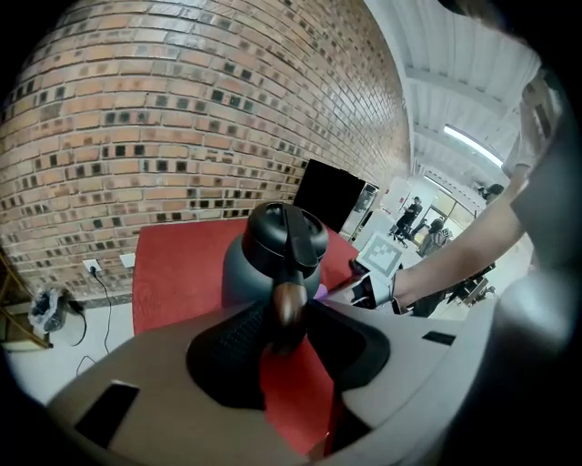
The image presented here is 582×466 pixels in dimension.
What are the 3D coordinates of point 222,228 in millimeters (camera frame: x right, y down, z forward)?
(-214, 3, 431)

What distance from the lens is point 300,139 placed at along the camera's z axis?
733 millimetres

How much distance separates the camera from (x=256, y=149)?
0.623 metres

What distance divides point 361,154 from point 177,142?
1547 mm

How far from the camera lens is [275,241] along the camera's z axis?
0.365ft

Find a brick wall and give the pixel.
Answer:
[136,126]

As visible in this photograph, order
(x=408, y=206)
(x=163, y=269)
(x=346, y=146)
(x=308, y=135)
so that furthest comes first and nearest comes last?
(x=408, y=206)
(x=346, y=146)
(x=308, y=135)
(x=163, y=269)

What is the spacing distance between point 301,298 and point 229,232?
393 mm

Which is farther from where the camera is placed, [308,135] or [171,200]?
[308,135]

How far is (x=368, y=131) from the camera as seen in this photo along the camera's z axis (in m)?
1.090

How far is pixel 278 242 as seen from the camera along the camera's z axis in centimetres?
11.1

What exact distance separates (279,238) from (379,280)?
0.576 ft

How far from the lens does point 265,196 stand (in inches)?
33.00

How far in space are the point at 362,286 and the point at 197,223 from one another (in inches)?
18.86

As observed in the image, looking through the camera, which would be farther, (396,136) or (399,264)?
(396,136)

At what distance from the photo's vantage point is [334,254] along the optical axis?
540mm

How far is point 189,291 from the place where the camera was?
9.08 inches

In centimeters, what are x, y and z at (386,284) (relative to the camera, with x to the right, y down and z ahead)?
(15.0, 8.5, 17.2)
